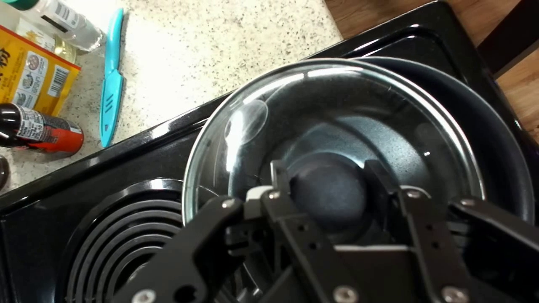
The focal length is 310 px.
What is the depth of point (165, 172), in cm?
34.6
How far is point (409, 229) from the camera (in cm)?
9.9
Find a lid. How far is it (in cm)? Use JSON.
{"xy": [330, 114], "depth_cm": 20.0}
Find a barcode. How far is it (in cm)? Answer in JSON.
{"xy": [60, 72], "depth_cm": 41.6}
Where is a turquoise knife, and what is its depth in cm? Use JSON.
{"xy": [113, 82], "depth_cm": 41.5}
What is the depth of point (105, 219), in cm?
33.0
